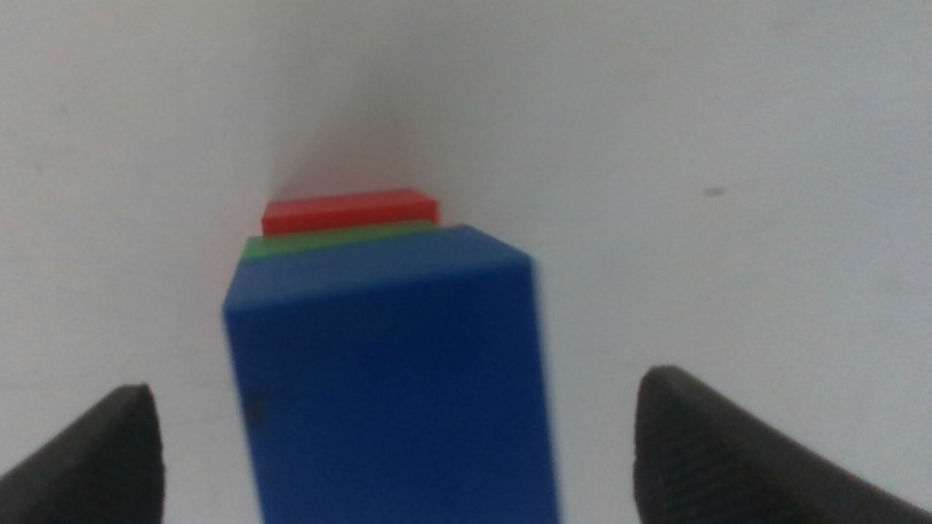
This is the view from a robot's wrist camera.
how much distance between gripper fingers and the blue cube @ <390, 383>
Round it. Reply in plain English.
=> Looks like 4 centimetres.
